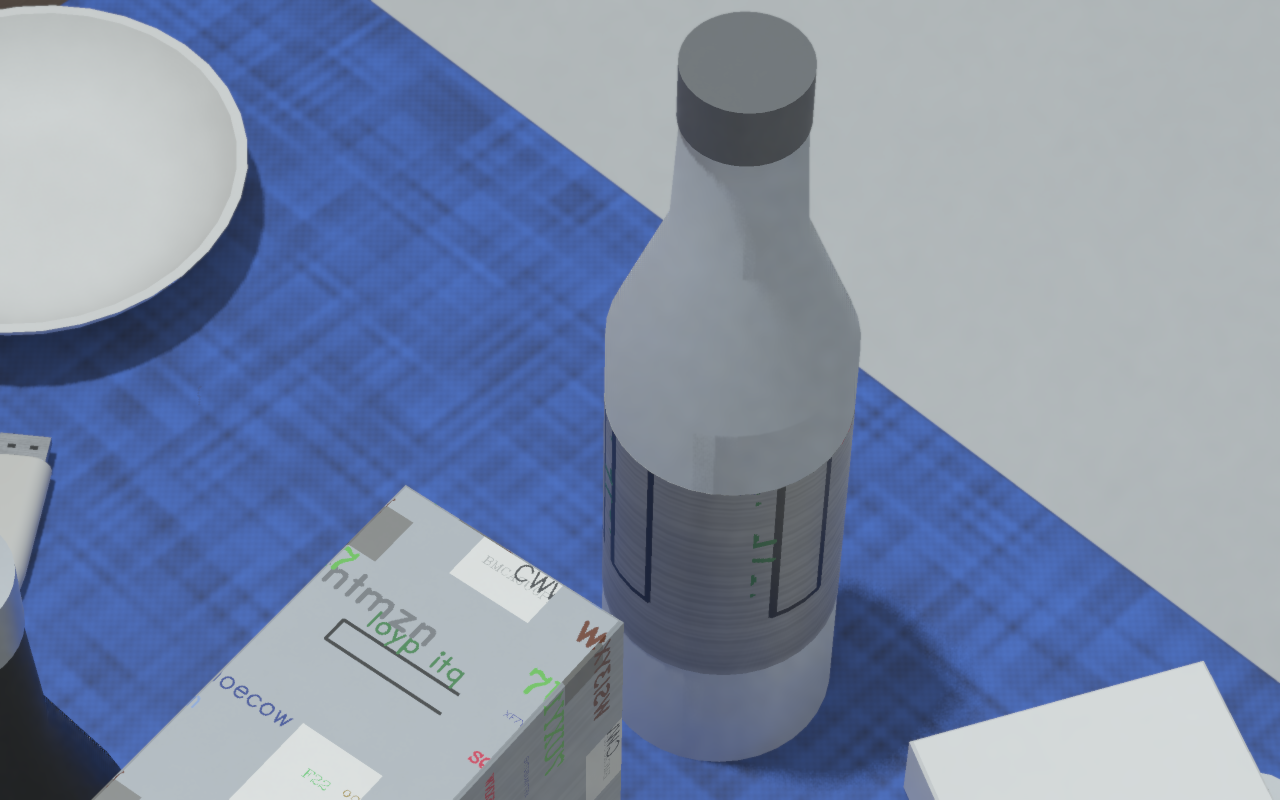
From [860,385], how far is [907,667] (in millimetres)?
95

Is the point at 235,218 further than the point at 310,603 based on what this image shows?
Yes

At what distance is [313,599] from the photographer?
76.0 centimetres

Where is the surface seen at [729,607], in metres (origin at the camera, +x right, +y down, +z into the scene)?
(0.022, 0.051, 0.935)

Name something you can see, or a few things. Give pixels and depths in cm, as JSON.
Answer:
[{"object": "bottle", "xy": [730, 414], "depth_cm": 87.8}]

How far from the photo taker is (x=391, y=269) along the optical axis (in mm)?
1090

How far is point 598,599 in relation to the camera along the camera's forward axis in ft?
3.347

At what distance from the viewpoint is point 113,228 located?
1.092 m

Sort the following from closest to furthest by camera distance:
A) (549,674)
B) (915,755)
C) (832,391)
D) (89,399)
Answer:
1. (549,674)
2. (832,391)
3. (915,755)
4. (89,399)

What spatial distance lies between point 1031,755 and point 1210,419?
1208 mm

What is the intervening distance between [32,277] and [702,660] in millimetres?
247

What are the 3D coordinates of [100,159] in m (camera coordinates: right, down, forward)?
(-0.156, -0.069, 1.108)

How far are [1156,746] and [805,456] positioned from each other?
0.451ft

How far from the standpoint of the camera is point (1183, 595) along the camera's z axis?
2074mm

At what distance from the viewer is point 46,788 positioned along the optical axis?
78.1cm

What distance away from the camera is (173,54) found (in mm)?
1108

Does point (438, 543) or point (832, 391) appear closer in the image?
point (438, 543)

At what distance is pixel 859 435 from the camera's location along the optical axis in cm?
105.5
